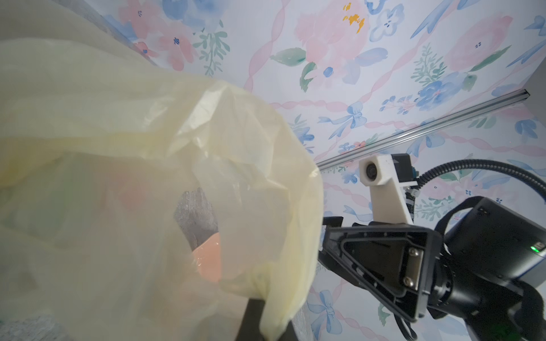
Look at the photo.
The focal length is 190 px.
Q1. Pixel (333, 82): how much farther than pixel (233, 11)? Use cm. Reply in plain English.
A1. Depth difference is 19.2 centimeters.

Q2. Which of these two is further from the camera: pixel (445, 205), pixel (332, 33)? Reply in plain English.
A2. That would be pixel (445, 205).

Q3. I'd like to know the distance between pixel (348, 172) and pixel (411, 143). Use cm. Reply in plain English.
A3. It's about 28.4 centimeters.

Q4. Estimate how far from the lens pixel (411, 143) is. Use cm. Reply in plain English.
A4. About 84.2 centimeters.

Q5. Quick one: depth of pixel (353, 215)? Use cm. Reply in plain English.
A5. Looks like 85.4 centimeters.

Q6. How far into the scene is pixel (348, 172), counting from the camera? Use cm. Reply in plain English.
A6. 92.5 centimeters.

